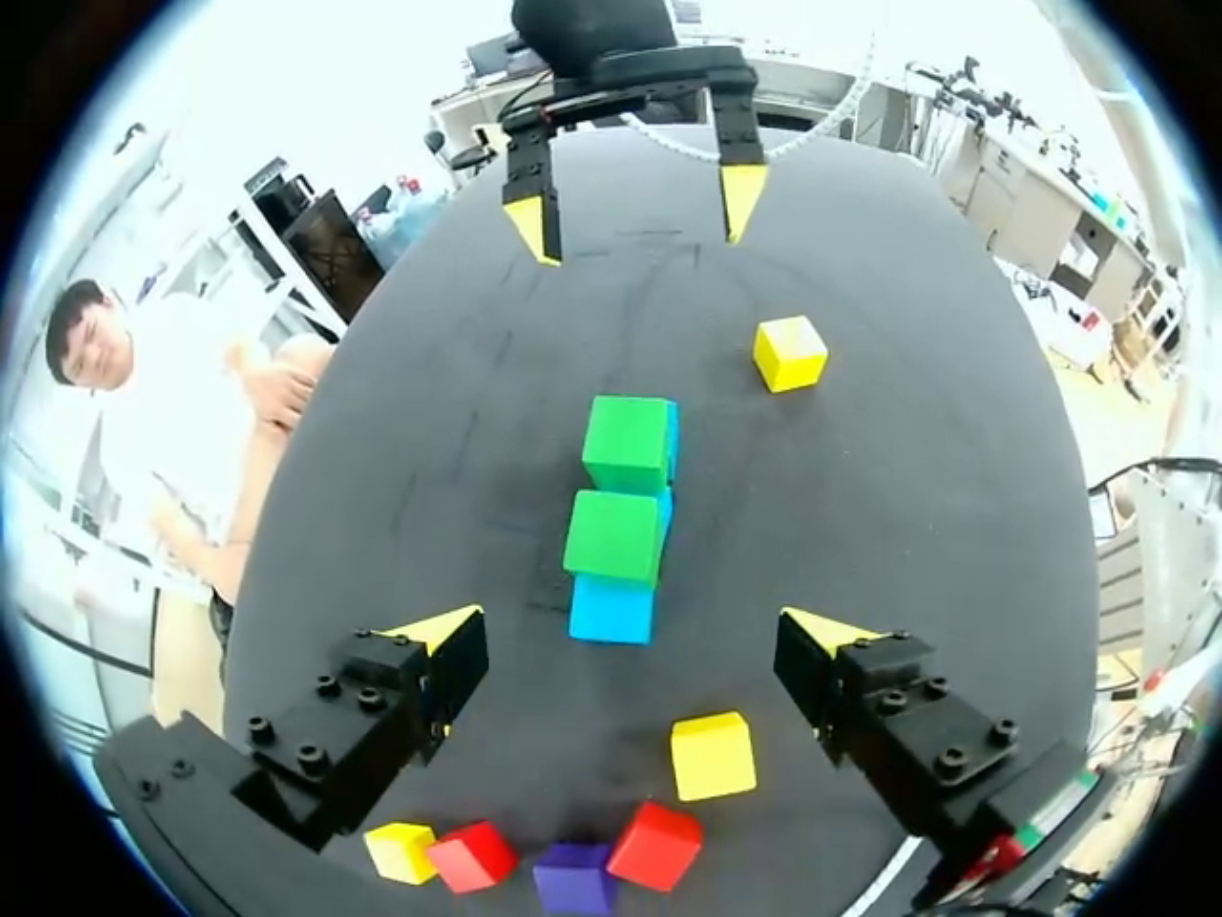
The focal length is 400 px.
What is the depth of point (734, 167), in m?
0.136
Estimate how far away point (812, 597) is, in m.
0.170
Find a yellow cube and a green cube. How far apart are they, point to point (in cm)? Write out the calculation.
Yellow cube: at (711, 746), depth ~ 12.4 cm
Green cube: at (617, 533), depth ~ 13.7 cm
Difference across the image ~ 9.0 cm
Depth difference = 13.7 - 12.4 = 1.3 cm
Total distance = sqrt(difference across the image**2 + depth difference**2) = sqrt(9.0**2 + 1.3**2) = 9.1 cm
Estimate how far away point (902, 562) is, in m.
0.168
